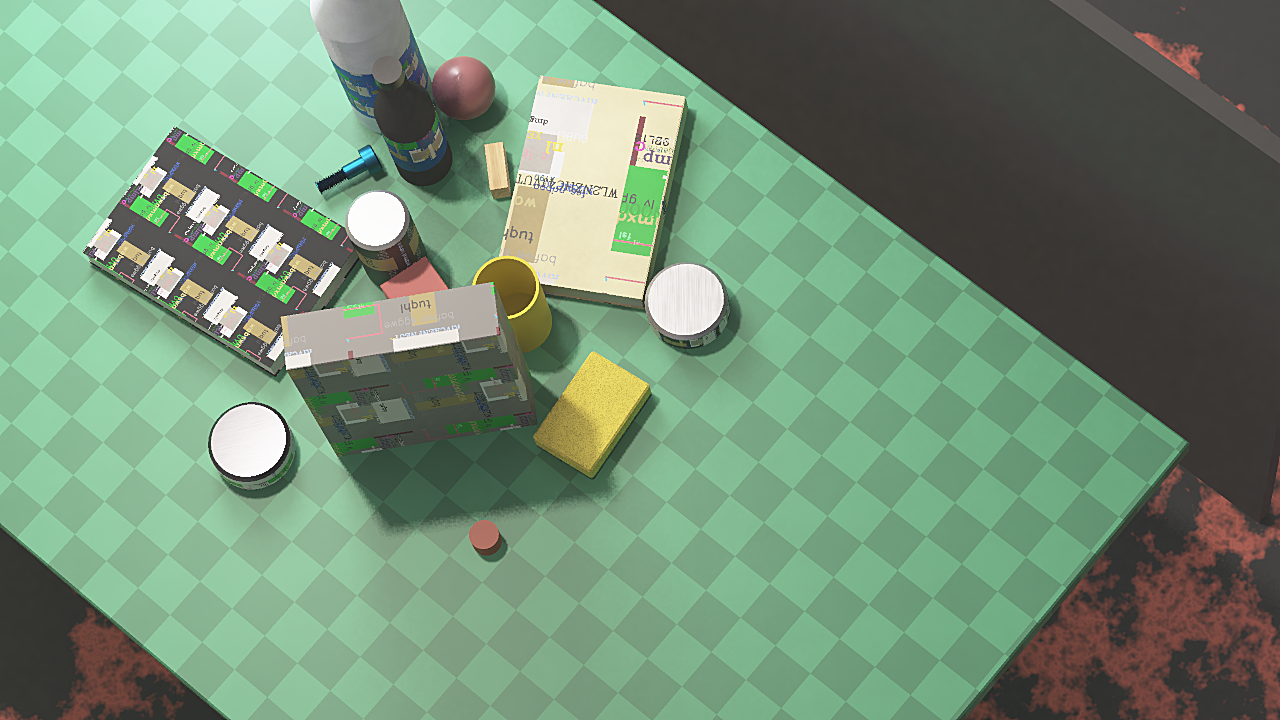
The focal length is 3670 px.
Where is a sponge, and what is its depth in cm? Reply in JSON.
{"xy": [592, 415], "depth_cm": 369.0}
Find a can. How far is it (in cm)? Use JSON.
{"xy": [383, 234], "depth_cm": 367.8}
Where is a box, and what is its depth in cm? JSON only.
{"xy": [410, 369], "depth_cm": 352.5}
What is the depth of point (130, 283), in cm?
380.7
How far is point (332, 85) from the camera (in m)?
3.874
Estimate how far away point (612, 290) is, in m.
3.732
